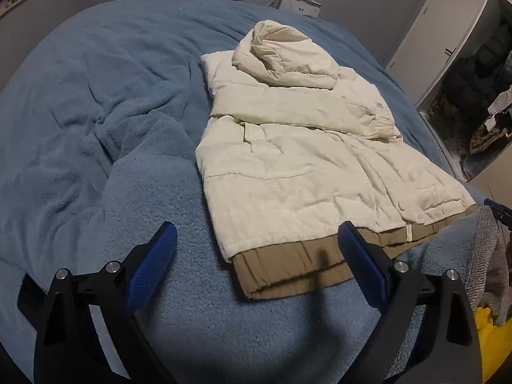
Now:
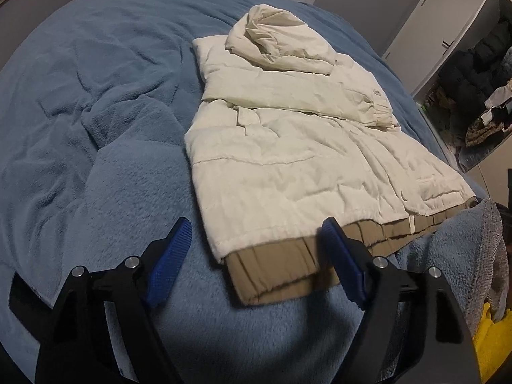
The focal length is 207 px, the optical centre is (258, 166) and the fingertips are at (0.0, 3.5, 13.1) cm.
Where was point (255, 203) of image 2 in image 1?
[258, 213]
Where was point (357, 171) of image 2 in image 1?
[354, 184]
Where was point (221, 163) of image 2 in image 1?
[229, 178]
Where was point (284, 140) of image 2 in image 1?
[286, 156]
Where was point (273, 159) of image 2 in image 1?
[275, 174]
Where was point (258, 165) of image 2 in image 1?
[262, 180]
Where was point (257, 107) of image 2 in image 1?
[263, 123]
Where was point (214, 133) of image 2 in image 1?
[222, 150]
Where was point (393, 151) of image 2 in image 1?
[393, 163]
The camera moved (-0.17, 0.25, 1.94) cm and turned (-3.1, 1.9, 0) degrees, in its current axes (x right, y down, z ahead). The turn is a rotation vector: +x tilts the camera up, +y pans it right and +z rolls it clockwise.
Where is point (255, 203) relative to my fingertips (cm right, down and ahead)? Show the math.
Match in image 1: (258, 213)
Lens distortion: small
Corrected for the turn = (258, 213) rotated by (3.1, -1.9, 0) degrees = (251, 201)
Parallax in x = 251 − 255 = -4 px, too small to triangulate
Estimated depth ≈ 11.8 cm
Right of the camera = (x − centre x) × depth ÷ focal length = (255 − 258) × 11.8 ÷ 207 = -0.2 cm
Down from the camera = (y − centre y) × depth ÷ focal length = (203 − 166) × 11.8 ÷ 207 = 2.1 cm
Offset = (right, down, depth) − fingertips = (-0.2, 2.1, 11.8) − (0.0, 3.5, 13.1) = (-0.2, -1.4, -1.3) cm
Between the fingers? maybe
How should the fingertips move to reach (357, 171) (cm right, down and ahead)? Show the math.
Match in image 1: (354, 184)
Lens distortion: small
Corrected for the turn = (354, 184) rotated by (3.1, -1.9, 0) degrees = (345, 173)
Parallax in x = 345 − 357 = -12 px
Pixels from centre = 345 − 258 = 87 px
Depth = (focal length × move right − pixels from centre × move ahead) ÷ parallax = (207 × (-0.17) − 87 × 1.94) ÷ (-12) = (-35.19 − 168.78) ÷ (-12) = -203.97 ÷ (-12) = 17.0 cm
Right of the camera ≈ 8.9 cm
Down from the camera ≈ 0.4 cm
Offset = (right, down, depth) − fingertips = (8.9, 0.4, 17.0) − (0.0, 3.5, 13.1) = (8.9, -3.1, 3.9) cm
Between the fingers? no
